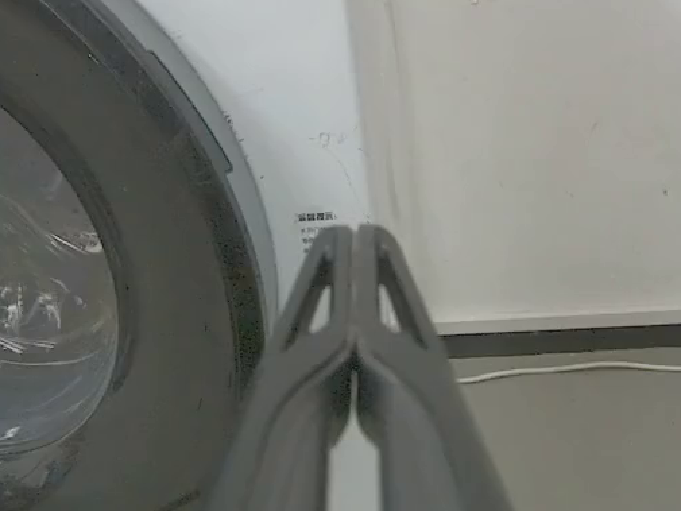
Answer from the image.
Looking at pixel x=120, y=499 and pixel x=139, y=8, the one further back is pixel x=120, y=499.
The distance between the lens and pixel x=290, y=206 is 0.370 meters.
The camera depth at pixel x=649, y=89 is 0.828 meters.
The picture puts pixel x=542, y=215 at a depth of 0.920 meters.
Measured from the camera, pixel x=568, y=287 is 0.964 meters away.
